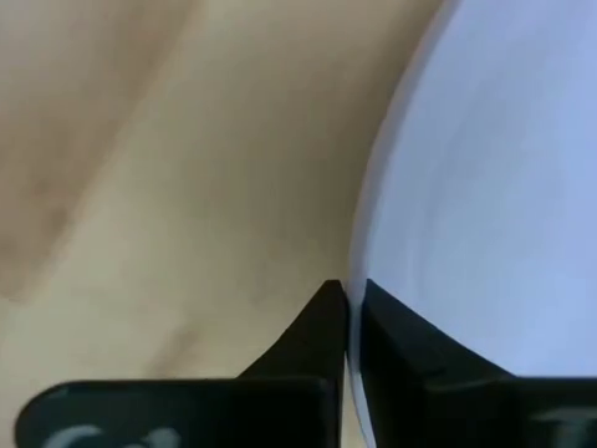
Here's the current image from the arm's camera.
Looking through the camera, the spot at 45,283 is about 13cm away.
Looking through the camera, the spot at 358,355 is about 9cm away.
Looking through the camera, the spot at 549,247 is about 14cm away.
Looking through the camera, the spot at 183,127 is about 12cm away.
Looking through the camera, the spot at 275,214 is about 15cm away.
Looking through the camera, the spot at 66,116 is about 11cm away.
